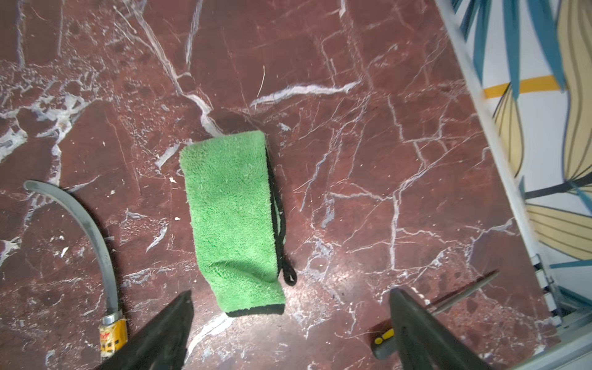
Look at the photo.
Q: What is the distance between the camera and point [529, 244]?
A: About 0.260 m.
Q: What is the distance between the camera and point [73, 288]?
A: About 0.227 m.
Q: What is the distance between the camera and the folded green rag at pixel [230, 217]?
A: About 0.195 m.
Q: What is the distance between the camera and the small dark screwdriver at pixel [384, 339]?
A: About 0.230 m.
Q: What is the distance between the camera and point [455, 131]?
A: About 0.250 m.
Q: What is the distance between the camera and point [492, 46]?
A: About 0.271 m.
